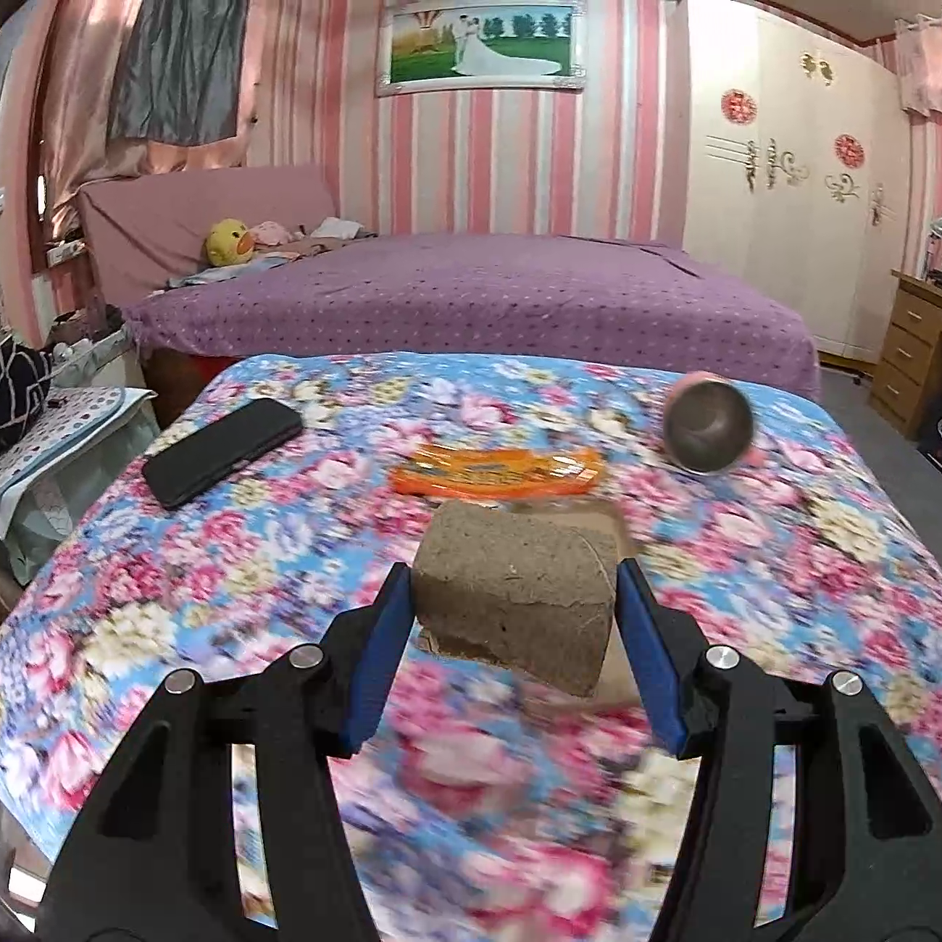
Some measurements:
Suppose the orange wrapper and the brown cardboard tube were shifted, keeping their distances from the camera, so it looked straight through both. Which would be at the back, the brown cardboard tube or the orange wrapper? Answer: the orange wrapper
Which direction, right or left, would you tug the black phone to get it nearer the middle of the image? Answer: right
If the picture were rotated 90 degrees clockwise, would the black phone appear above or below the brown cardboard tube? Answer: above
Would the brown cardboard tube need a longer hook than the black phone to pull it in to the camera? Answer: no
